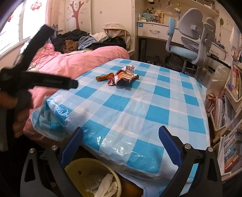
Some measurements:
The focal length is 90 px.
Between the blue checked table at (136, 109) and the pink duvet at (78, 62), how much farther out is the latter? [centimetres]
19.8 cm
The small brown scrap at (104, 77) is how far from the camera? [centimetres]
34.3 cm
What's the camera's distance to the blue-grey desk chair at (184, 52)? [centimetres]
55.1 cm
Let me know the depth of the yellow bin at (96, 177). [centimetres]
35.5 cm
